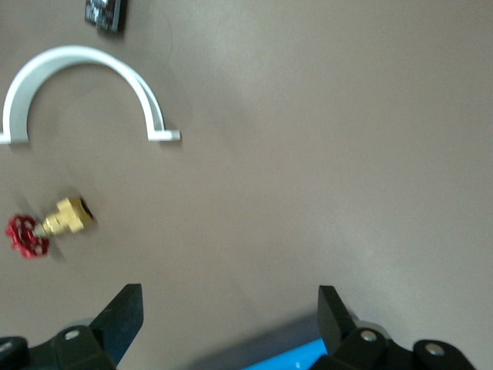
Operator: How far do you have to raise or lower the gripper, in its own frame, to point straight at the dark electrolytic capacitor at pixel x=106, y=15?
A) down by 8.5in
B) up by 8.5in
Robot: B)
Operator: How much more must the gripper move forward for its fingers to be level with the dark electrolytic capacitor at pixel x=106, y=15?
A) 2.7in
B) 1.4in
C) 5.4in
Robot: C)
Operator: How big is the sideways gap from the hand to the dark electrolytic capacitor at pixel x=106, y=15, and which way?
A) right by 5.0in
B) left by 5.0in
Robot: B)
